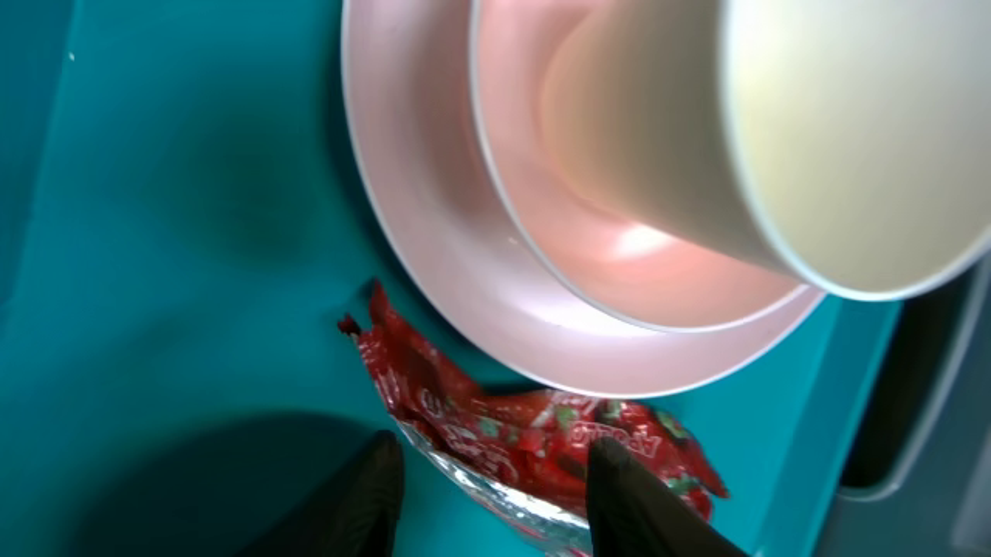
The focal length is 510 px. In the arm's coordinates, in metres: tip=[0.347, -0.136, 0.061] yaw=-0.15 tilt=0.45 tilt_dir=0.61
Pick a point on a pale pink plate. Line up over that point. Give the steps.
Pale pink plate: at (590, 355)
Spot straight below the gripper: (443, 387)
Offset right in the picture ~ 0.050 m
Offset up in the picture ~ 0.002 m
Picture right, in the arm's axes = (cos(yaw), sin(yaw)) = (cos(-0.15), sin(-0.15)) = (0.989, -0.149)
Picture up, in the arm's axes = (-sin(yaw), cos(yaw)) = (0.149, 0.989)
Move = offset right * picture right + offset up * picture up = 0.050 * (0.989, -0.149) + 0.002 * (0.149, 0.989) = (0.050, -0.005) m
Target = tip + move = (0.347, -0.136) + (0.050, -0.005) = (0.397, -0.141) m
Distance to move = sqrt(0.050**2 + (-0.005)**2) = 0.050 m
Lined up before moving (within 0.02 m)? 0.050 >= 0.02, so no
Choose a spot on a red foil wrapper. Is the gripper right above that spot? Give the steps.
Red foil wrapper: at (504, 441)
Spot straight below the gripper: (443, 387)
Offset right in the picture ~ 0.017 m
Offset up in the picture ~ -0.017 m
Picture right, in the arm's axes = (cos(yaw), sin(yaw)) = (cos(-0.15), sin(-0.15)) = (0.989, -0.149)
Picture up, in the arm's axes = (-sin(yaw), cos(yaw)) = (0.149, 0.989)
Move = offset right * picture right + offset up * picture up = 0.017 * (0.989, -0.149) + (-0.017) * (0.149, 0.989) = (0.014, -0.019) m
Target = tip + move = (0.347, -0.136) + (0.014, -0.019) = (0.361, -0.155) m
Distance to move = sqrt(0.014**2 + (-0.019)**2) = 0.024 m
Lined up (within 0.02 m)? 0.024 >= 0.02, so no
